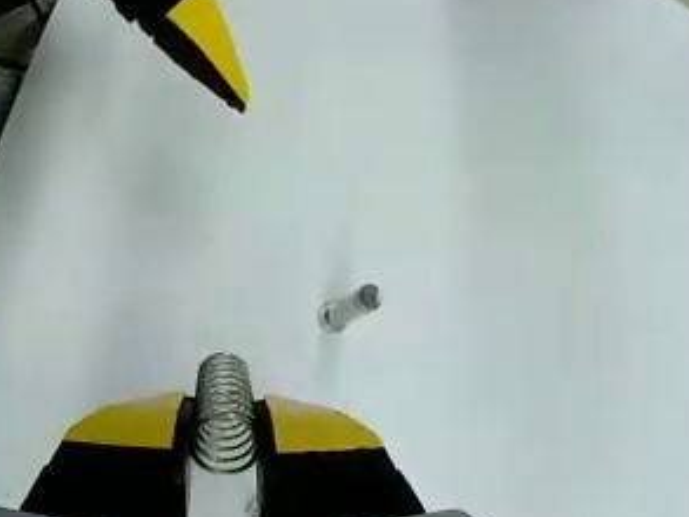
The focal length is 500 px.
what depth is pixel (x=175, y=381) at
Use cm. Around 22.9 cm
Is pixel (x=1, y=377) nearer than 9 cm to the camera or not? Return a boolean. False
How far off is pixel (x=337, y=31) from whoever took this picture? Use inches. Around 12.0 in
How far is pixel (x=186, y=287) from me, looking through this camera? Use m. Around 0.241 m
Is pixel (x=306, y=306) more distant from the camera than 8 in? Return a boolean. True
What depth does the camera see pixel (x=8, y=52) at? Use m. Around 0.234 m
